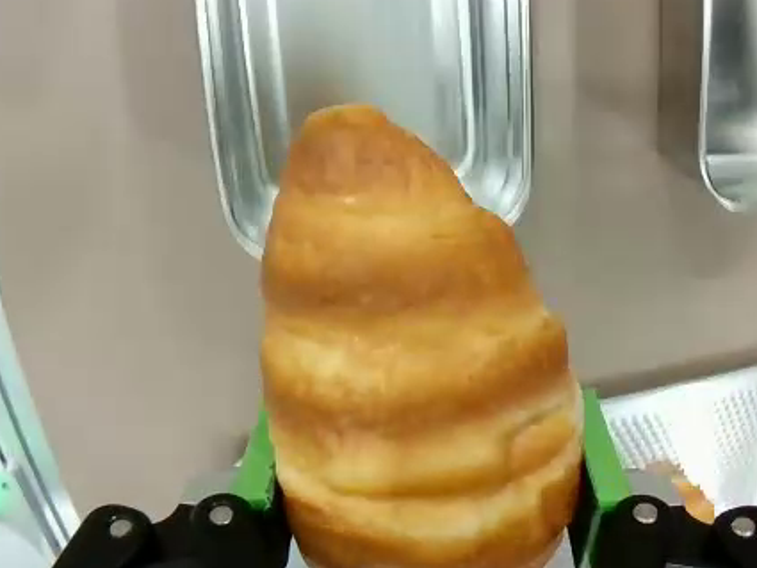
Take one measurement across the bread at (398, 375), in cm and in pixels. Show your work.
Real size ≈ 5.3 cm
Edges: (263, 394), (567, 353)
Apparent size = √((567 - 263)² + (394 - 353)²) = 307 px
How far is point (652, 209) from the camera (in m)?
0.351
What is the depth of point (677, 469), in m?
0.424
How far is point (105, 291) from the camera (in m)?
0.300
